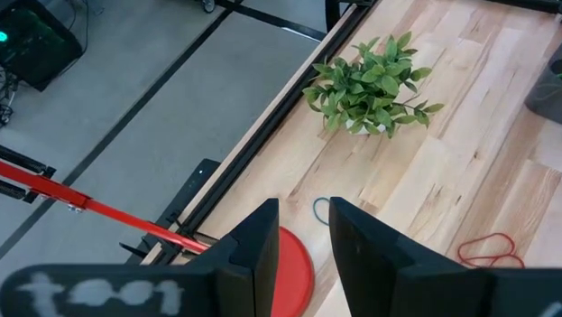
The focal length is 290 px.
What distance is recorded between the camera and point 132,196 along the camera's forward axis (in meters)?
1.599

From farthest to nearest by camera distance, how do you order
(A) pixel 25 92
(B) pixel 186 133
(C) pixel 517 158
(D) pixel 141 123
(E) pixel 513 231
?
(A) pixel 25 92 → (D) pixel 141 123 → (B) pixel 186 133 → (C) pixel 517 158 → (E) pixel 513 231

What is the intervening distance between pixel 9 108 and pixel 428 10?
9.307ft

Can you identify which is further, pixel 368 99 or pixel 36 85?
pixel 36 85

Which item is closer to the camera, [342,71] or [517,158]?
[342,71]

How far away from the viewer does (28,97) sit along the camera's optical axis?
2.206 metres

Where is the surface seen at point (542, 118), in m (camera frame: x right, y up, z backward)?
(0.397, 0.060, -0.441)

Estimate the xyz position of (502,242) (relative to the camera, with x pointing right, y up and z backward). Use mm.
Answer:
(292, -111, -382)

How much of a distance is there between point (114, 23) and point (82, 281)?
9.684 ft

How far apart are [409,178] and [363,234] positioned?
0.411 metres

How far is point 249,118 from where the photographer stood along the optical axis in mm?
1653

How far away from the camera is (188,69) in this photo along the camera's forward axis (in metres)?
1.945

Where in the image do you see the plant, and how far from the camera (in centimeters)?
(368, 85), 38.9 centimeters

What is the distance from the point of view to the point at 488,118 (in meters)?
0.460

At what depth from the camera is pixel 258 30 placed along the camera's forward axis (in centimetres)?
196.6

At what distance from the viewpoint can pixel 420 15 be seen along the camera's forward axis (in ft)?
1.922

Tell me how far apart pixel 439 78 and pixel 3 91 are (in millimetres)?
3028

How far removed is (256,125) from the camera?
53.9 cm
